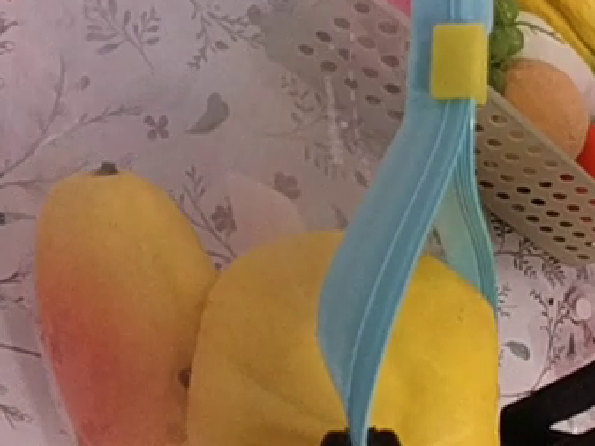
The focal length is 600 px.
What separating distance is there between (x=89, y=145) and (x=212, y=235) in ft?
0.22

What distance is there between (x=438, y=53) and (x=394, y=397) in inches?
2.41

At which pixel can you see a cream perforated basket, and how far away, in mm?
(576, 201), 319 mm

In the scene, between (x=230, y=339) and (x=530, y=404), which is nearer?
(x=230, y=339)

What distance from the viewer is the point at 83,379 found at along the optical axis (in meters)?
0.16

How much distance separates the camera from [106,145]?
24.4 cm

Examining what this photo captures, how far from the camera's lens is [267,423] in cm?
11.5

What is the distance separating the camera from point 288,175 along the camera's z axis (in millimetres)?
291

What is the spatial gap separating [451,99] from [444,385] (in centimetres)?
5.3

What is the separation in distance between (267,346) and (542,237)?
30.1 centimetres

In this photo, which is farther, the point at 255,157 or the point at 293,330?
the point at 255,157

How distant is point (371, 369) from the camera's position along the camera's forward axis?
8.6 cm

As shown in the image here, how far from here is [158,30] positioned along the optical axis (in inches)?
10.51

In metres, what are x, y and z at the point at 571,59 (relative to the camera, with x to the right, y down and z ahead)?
(0.186, -0.109, 0.368)

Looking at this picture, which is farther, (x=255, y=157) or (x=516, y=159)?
(x=516, y=159)

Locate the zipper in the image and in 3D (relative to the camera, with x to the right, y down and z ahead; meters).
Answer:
[399,228], at (0.015, 0.001, 0.087)

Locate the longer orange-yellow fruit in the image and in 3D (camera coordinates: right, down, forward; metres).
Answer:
(119, 334), at (-0.046, 0.029, 0.151)

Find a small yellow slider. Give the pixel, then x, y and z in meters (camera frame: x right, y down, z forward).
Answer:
(458, 62), at (0.027, -0.026, 0.095)

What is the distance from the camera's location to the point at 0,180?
0.22 metres

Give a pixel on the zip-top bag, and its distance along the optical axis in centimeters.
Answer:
(241, 140), 28.0 centimeters

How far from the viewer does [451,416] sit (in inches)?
4.24

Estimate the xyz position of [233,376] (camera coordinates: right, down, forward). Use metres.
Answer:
(-0.013, 0.031, 0.120)
